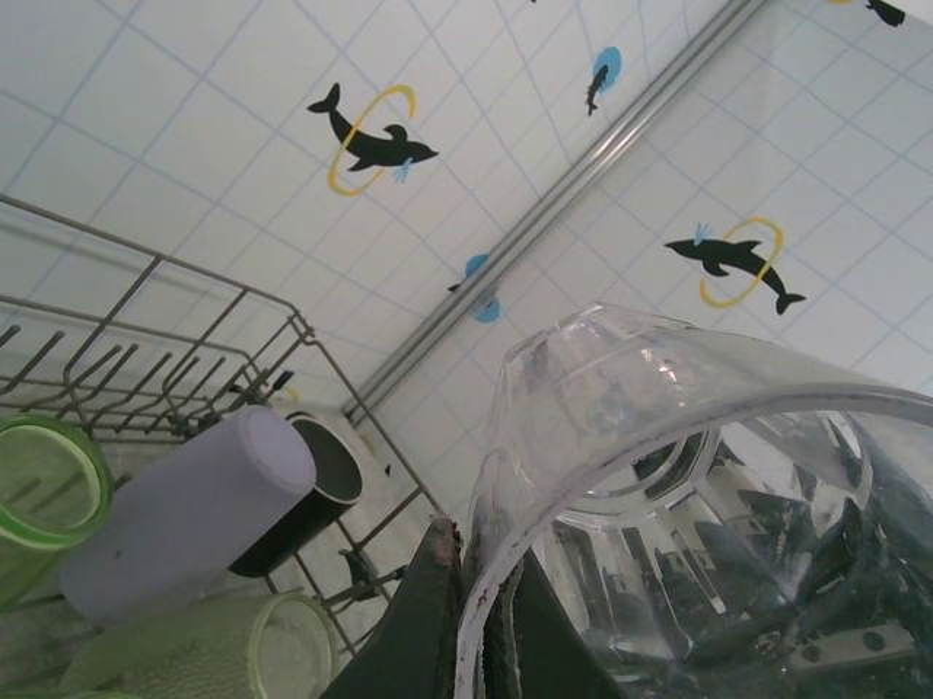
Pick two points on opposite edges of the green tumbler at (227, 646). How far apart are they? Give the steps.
Actual span ≈ 12.1 cm
Edge pixels: (85, 646), (334, 646)
Apparent span = 334 - 85 = 249 px
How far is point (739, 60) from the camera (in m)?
0.81
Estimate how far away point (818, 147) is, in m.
0.75
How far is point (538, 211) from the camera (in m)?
0.86
